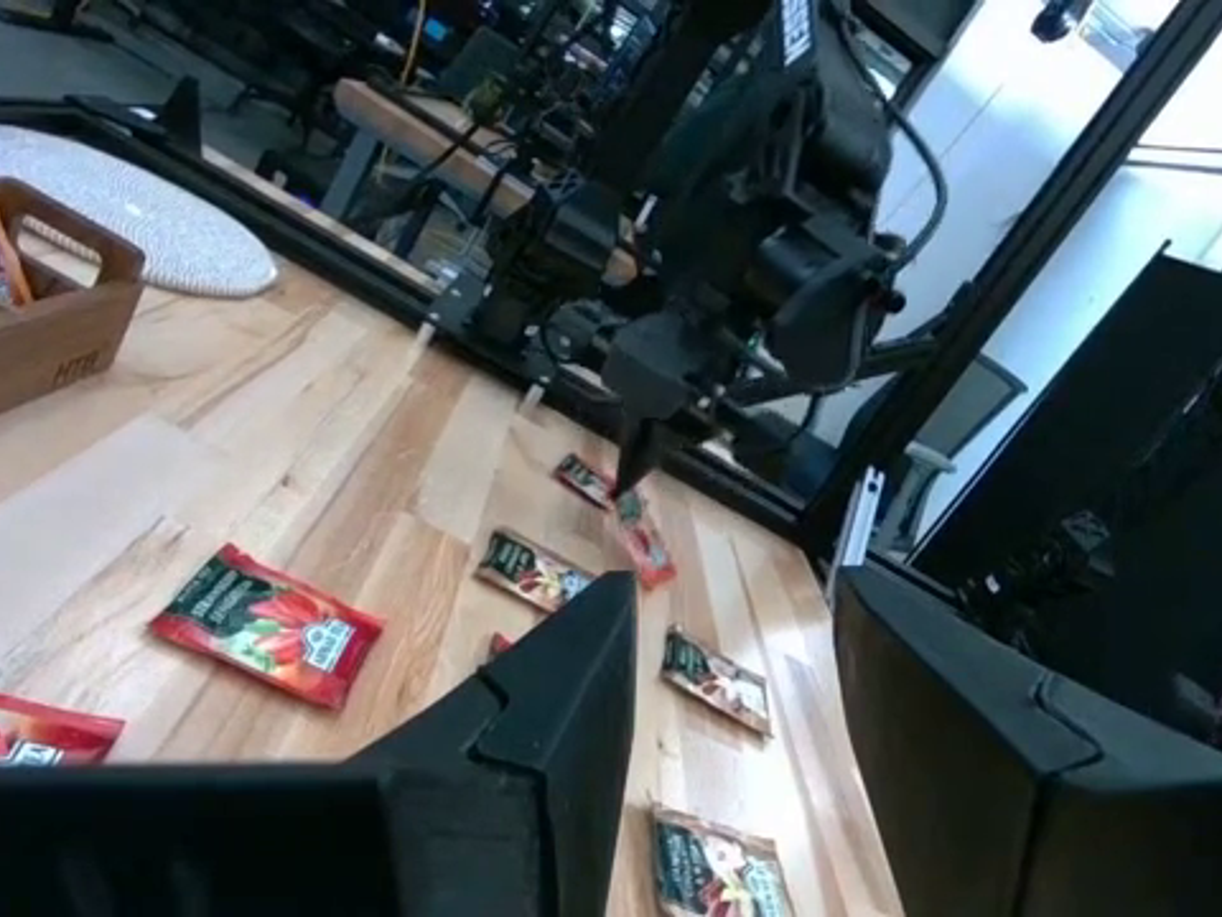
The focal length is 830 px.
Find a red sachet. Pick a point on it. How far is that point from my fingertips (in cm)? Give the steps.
Where the fingertips would meet: pixel (744, 611), depth ≈ 11.0 cm
Red sachet: pixel (245, 612), depth ≈ 32.7 cm
Forward = object depth - fingertip depth = 32.7 - 11.0 = 21.7 cm
Right of the fingertips ≈ -17.8 cm
Down from the fingertips ≈ 3.9 cm
Distance = sqrt(forward^2 + right^2 + down^2) = sqrt(21.7^2 + (-17.8)^2 + 3.9^2) = 28.3 cm
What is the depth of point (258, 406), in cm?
46.9
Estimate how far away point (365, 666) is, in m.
0.345
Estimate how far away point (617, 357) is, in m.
0.473
